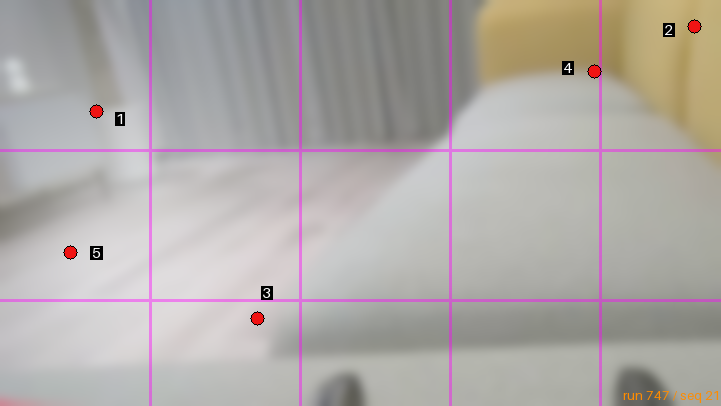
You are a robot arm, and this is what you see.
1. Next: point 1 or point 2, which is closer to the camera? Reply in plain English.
Looking at point 1 and point 2, what sits nearer the lens is point 2.
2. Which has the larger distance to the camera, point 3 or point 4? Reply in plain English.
Seen from the camera, of point 3 and point 4 the further one is point 4.
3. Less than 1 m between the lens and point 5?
no
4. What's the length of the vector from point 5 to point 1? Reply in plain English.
The 3D distance between point 5 and point 1 comes to 1.11 m.
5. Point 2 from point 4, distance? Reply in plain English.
The segment joining point 2 and point 4 has a length of 1.09 m.
